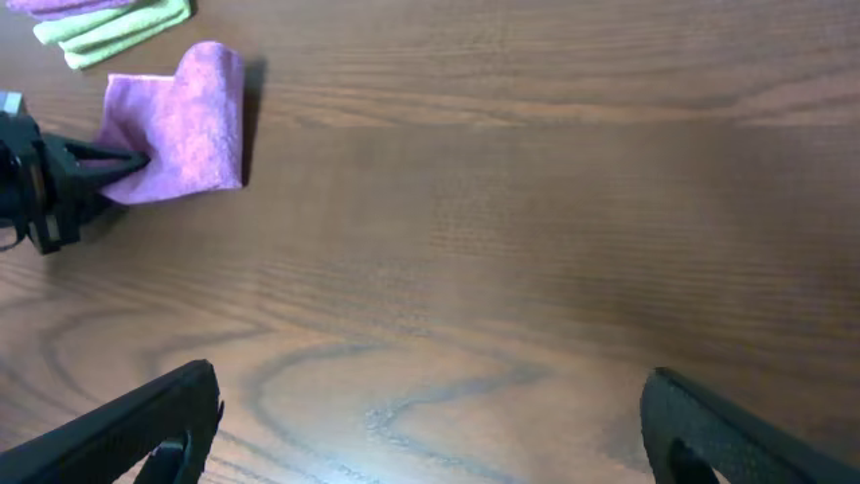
What's the remaining forward stroke to the cloth at (171, 118)? Give it in millimetres.
Answer: Something like 329 millimeters.
In tool terms, how much left/right and up/down until the tool tip points at the cloth at (171, 118)? Give it in millimetres.
Answer: You'd go 233 millimeters left and 8 millimeters up.
